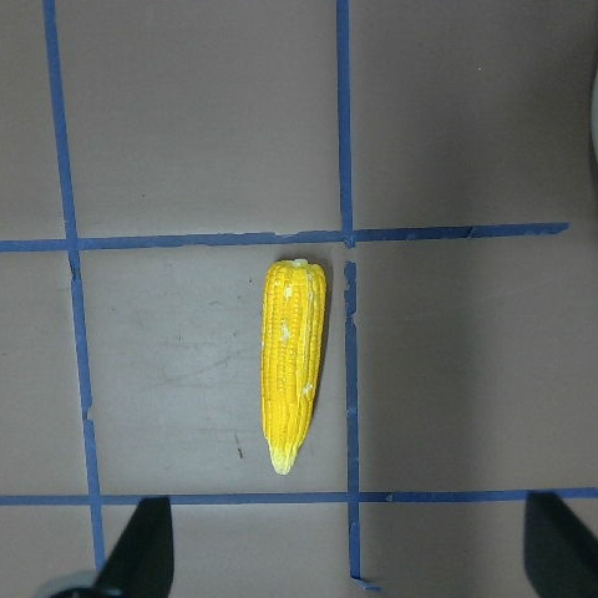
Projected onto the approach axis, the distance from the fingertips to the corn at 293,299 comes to 29.2 centimeters.
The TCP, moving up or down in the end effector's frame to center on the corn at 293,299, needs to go 2.6 centimeters up.
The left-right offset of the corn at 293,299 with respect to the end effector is 1.9 centimeters to the left.
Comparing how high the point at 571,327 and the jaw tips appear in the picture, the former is higher.
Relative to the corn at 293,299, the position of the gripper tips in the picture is lower.
